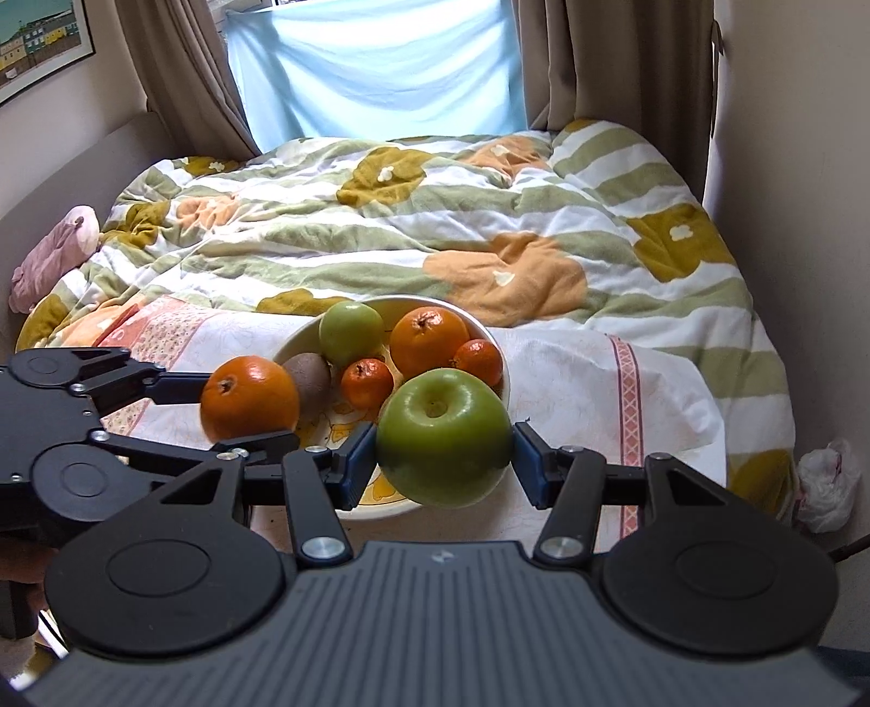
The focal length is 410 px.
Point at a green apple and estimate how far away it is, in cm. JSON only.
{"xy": [445, 435], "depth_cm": 11.8}
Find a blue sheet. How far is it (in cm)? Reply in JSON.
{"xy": [376, 69], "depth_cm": 125.0}
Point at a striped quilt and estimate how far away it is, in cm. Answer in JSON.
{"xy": [572, 229], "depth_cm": 70.3}
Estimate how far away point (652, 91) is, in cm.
93.1
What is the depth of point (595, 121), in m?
0.927
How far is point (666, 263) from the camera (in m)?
0.641
